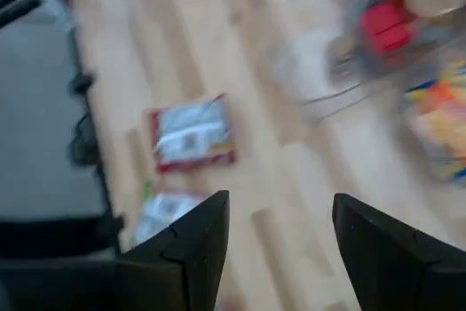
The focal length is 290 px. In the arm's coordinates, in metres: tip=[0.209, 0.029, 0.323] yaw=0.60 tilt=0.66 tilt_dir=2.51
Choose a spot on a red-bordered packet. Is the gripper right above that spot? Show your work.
Red-bordered packet: pixel (190, 135)
Spot straight below the gripper: (319, 223)
Gap right in the picture ~ -0.192 m
Gap up in the picture ~ 0.136 m
Picture right, in the arm's axes = (cos(yaw), sin(yaw)) = (cos(0.60), sin(0.60)) = (0.825, 0.565)
Picture up, in the arm's axes = (-sin(yaw), cos(yaw)) = (-0.565, 0.825)
Move = gap right * picture right + gap up * picture up = -0.192 * (0.825, 0.565) + 0.136 * (-0.565, 0.825) = (-0.235, 0.004) m
Goal = tip + move = (0.209, 0.029) + (-0.235, 0.004) = (-0.026, 0.033) m
Length of the move = sqrt((-0.235)**2 + 0.004**2) = 0.235 m
Lined up (within 0.02 m)? 0.235 >= 0.02, so no
